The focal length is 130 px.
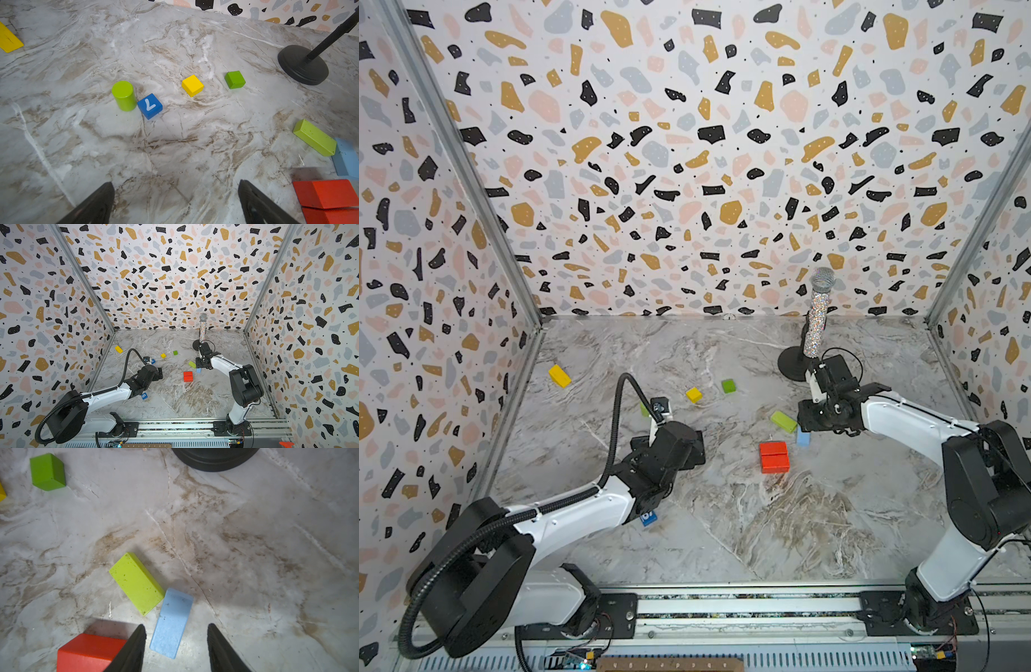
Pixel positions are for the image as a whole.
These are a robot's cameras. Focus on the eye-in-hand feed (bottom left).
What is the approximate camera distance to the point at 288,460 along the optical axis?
129 millimetres

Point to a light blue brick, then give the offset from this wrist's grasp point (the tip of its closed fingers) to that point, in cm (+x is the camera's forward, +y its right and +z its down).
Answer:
[172, 622], offset (3.4, -0.4, 1.0)

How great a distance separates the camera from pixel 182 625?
12.7 cm

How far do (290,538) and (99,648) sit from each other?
0.739 ft

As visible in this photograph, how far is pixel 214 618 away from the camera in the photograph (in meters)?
0.137

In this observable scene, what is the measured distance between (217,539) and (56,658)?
243mm

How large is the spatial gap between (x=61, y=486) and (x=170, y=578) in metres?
0.173

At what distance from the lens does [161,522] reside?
14.4cm

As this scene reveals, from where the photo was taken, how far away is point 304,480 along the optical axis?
0.419 ft

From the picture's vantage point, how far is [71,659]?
12.4 centimetres

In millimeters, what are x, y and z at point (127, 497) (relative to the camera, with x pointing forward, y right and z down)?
(149, -59, -69)

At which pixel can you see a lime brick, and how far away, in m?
(137, 583), 0.132 m

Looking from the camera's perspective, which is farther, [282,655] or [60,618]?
[60,618]

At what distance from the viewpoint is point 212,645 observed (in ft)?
0.278

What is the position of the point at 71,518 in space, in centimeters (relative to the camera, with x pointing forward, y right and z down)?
(15.8, -13.1, -4.8)

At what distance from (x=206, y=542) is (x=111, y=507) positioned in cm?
11.8

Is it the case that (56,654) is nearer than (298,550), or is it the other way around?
(298,550)

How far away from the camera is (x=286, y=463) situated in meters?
0.130
